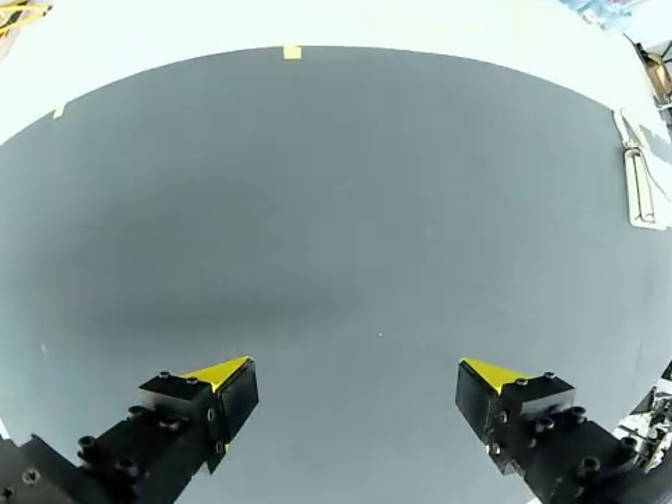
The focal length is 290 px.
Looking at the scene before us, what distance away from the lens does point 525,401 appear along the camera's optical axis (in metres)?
0.06

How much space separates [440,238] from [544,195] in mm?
158

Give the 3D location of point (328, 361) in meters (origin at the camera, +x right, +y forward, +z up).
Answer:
(-0.007, 0.237, -0.093)

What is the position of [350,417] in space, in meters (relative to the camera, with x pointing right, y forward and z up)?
(0.012, 0.241, -0.152)

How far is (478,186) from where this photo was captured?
0.26m

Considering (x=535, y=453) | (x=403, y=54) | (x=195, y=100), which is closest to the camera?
(x=535, y=453)

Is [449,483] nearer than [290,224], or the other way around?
[290,224]

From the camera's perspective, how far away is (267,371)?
229 mm

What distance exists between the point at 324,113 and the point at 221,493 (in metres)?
0.40

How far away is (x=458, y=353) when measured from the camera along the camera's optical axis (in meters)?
0.26

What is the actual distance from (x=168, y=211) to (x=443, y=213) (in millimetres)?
239

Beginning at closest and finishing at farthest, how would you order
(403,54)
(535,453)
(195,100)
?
(535,453) → (195,100) → (403,54)

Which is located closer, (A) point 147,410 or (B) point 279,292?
(A) point 147,410

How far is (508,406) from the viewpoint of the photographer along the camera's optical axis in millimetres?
65

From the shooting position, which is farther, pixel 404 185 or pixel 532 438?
pixel 404 185

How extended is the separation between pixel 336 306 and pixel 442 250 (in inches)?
4.16

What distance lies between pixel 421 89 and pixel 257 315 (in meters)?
0.26

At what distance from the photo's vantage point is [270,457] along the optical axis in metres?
0.23

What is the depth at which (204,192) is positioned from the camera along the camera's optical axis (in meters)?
0.22

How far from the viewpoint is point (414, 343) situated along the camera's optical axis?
248 millimetres

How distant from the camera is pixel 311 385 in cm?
23.5

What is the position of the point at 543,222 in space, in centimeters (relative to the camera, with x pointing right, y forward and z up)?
(23.4, 27.2, 3.5)

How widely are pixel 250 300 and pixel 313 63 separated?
218 millimetres
